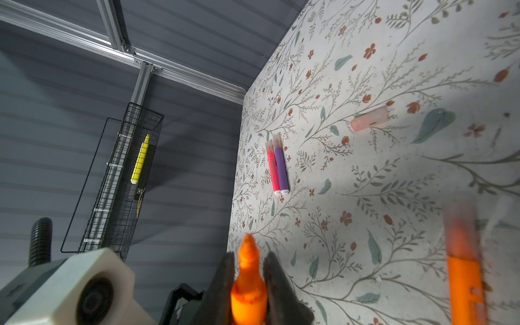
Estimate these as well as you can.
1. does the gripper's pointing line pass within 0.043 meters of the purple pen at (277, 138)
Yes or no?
no
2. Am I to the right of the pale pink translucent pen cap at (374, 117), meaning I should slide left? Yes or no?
no
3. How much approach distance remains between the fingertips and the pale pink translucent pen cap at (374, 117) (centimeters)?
Approx. 13.2 centimeters.
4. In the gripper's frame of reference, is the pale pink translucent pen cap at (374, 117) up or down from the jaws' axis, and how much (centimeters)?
Move the gripper 3.6 centimeters up.
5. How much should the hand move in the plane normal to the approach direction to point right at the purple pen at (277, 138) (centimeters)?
You'd move 6.3 centimeters right and 5.6 centimeters down.
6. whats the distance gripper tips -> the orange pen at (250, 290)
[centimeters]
Close to 2.5 centimeters.
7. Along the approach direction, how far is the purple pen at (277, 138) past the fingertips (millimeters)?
Still 318 millimeters.
